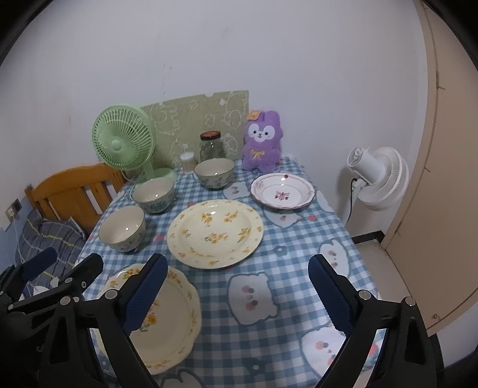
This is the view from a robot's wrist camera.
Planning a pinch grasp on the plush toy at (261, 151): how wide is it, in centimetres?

12.1

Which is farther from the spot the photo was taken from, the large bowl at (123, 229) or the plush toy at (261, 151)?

plush toy

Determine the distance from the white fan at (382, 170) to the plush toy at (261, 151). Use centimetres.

50.1

